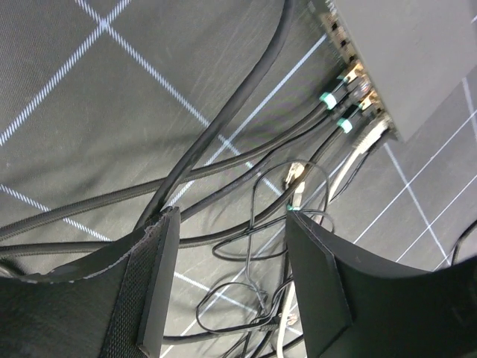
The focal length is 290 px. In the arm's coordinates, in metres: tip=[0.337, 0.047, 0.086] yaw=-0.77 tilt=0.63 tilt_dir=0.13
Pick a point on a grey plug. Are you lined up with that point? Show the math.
Grey plug: pixel (370, 137)
Where the gripper would land if lowered vertically: (191, 169)
Offset right in the image ~ 0.155 m
Offset up in the image ~ 0.011 m
Image right, in the arm's axes = (cos(yaw), sin(yaw)) = (cos(-0.77), sin(-0.77)) = (0.718, -0.696)
Image up, in the arm's axes = (-sin(yaw), cos(yaw)) = (0.696, 0.718)
Move = offset right * image right + offset up * image up = 0.155 * (0.718, -0.696) + 0.011 * (0.696, 0.718) = (0.119, -0.100) m
New position = tip + move = (0.337, 0.047) + (0.119, -0.100) = (0.456, -0.053) m
Distance to move = sqrt(0.119**2 + (-0.100)**2) = 0.155 m
Lined up (within 0.02 m)? 0.155 >= 0.02, so no
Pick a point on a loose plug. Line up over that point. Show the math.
Loose plug: pixel (294, 177)
Where the gripper would land if lowered vertically: (191, 169)
Offset right in the image ~ 0.088 m
Offset up in the image ~ -0.019 m
Image right, in the arm's axes = (cos(yaw), sin(yaw)) = (cos(-0.77), sin(-0.77)) = (0.718, -0.696)
Image up, in the arm's axes = (-sin(yaw), cos(yaw)) = (0.696, 0.718)
Move = offset right * image right + offset up * image up = 0.088 * (0.718, -0.696) + (-0.019) * (0.696, 0.718) = (0.050, -0.075) m
New position = tip + move = (0.337, 0.047) + (0.050, -0.075) = (0.387, -0.028) m
Distance to move = sqrt(0.050**2 + (-0.075)**2) = 0.090 m
Lined up already (within 0.02 m)? 0.090 >= 0.02, so no
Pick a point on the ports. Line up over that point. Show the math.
Ports: pixel (355, 73)
Where the gripper would land if lowered vertically: (191, 169)
Offset right in the image ~ 0.123 m
Offset up in the image ~ 0.065 m
Image right, in the arm's axes = (cos(yaw), sin(yaw)) = (cos(-0.77), sin(-0.77)) = (0.718, -0.696)
Image up, in the arm's axes = (-sin(yaw), cos(yaw)) = (0.696, 0.718)
Move = offset right * image right + offset up * image up = 0.123 * (0.718, -0.696) + 0.065 * (0.696, 0.718) = (0.134, -0.039) m
New position = tip + move = (0.337, 0.047) + (0.134, -0.039) = (0.471, 0.008) m
Distance to move = sqrt(0.134**2 + (-0.039)**2) = 0.140 m
Lined up already (within 0.02 m)? 0.140 >= 0.02, so no
